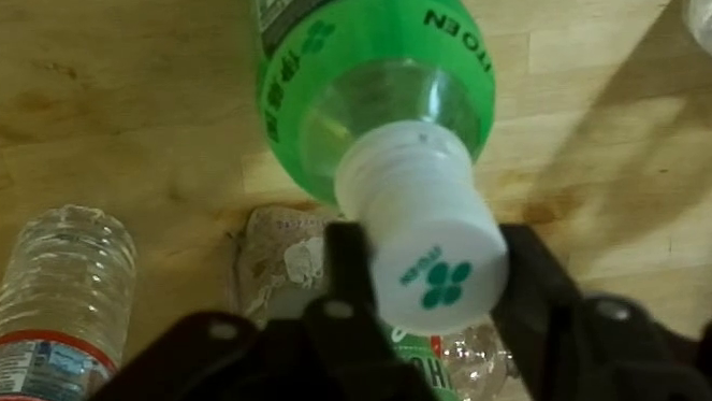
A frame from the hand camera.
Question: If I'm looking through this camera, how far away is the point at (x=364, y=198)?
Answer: 16.9 centimetres.

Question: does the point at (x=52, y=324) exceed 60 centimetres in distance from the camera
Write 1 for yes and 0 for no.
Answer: 0

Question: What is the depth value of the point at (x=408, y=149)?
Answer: 17.2 centimetres.

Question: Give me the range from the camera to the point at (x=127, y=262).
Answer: 39.5 centimetres.

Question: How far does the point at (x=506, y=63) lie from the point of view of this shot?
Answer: 38.5 centimetres.

